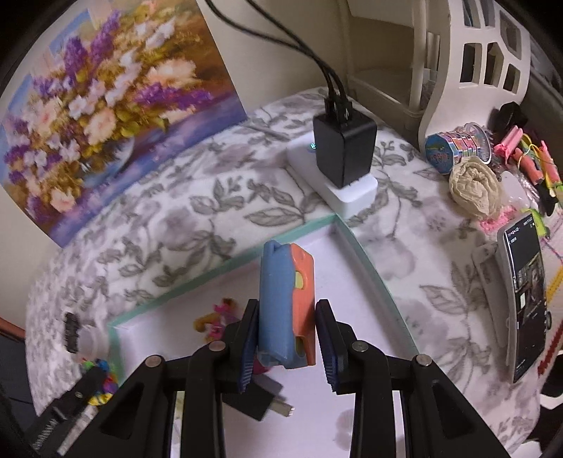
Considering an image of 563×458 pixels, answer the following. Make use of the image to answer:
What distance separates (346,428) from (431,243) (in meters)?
0.190

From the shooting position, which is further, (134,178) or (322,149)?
(134,178)

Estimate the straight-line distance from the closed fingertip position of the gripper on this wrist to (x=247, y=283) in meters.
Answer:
0.083

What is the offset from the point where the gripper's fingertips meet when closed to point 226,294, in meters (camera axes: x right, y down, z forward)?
(-0.059, 0.009, 0.074)

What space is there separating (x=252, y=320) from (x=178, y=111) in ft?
1.185

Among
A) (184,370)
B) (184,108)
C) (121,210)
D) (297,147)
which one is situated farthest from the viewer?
(121,210)

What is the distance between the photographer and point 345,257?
0.194 metres

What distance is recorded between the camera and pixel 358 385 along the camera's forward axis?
0.060 meters

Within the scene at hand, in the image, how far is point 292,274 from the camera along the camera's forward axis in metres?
0.107

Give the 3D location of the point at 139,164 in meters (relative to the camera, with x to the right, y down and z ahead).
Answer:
(-0.277, -0.159, 0.319)

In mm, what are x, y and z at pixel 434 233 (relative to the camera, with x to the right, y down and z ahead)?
(155, -16, 186)

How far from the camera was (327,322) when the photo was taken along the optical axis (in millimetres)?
91

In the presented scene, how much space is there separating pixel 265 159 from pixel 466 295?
28.8 cm

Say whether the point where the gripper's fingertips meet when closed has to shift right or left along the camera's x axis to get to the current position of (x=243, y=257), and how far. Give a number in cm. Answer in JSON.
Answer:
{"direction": "left", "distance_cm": 3.8}

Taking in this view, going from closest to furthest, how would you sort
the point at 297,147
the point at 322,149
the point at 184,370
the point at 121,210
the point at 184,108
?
the point at 184,370 → the point at 322,149 → the point at 297,147 → the point at 184,108 → the point at 121,210

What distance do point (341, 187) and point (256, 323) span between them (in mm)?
149

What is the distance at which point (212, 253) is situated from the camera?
9.04 inches

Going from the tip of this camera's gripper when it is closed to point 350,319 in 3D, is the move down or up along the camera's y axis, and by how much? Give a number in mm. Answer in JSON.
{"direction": "down", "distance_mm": 24}

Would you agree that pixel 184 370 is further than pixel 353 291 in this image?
No

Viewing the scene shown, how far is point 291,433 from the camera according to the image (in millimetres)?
135

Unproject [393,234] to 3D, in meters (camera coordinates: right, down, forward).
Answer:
(0.107, -0.013, 0.196)

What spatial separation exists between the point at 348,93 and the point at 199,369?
0.566 m

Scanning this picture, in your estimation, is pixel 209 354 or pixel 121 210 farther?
pixel 121 210

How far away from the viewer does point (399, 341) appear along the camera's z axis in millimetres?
147

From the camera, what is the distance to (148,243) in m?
0.260

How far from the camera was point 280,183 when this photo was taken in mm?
251

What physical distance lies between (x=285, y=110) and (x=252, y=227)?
0.246m
